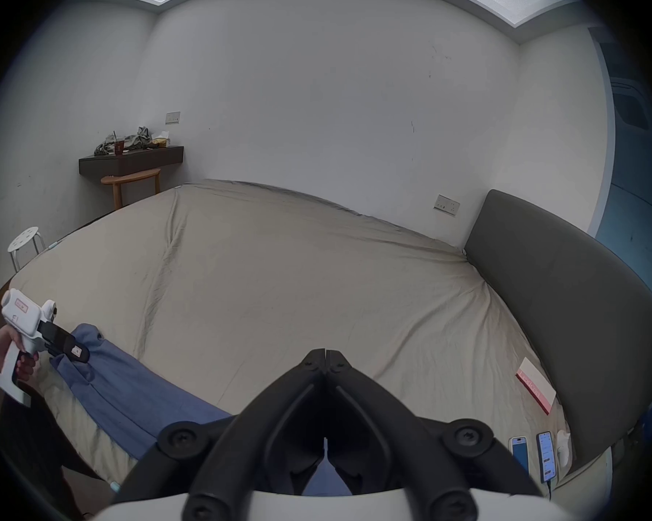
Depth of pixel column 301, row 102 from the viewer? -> 1.056 metres
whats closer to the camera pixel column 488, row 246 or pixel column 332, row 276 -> Pixel column 332, row 276
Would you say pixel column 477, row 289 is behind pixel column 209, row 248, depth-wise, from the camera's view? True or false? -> True
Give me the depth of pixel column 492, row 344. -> 0.509 metres
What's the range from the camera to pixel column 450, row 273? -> 0.892 metres
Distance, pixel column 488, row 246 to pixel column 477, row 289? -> 0.386 metres
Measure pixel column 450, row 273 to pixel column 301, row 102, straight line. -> 1.302 metres
